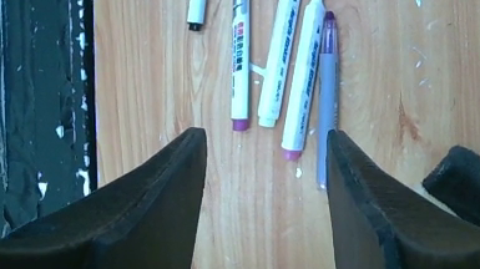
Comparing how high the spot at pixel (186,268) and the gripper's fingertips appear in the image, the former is lower.
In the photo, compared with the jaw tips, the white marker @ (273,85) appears higher.
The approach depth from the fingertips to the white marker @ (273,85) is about 4 inches.
